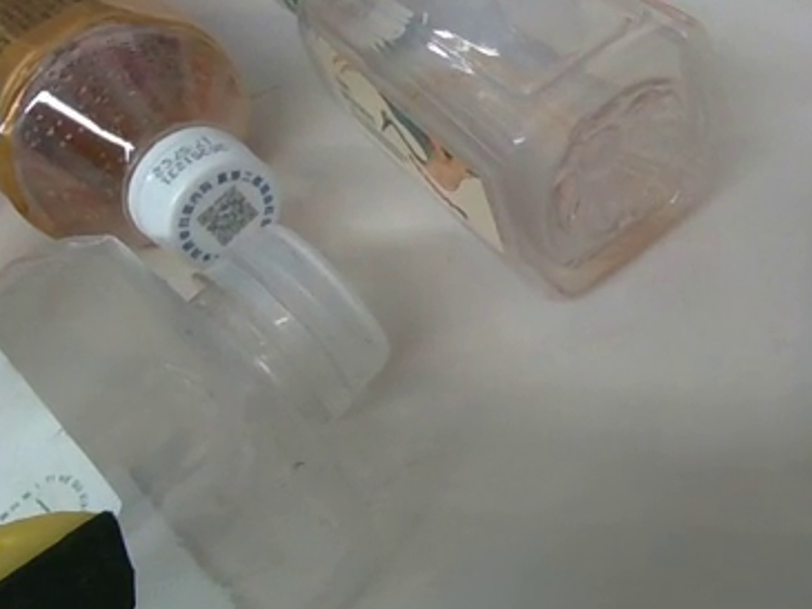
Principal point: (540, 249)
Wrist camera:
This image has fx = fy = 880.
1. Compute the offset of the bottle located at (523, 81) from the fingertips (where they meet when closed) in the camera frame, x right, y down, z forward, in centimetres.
(-0.5, -6.8, 8.4)
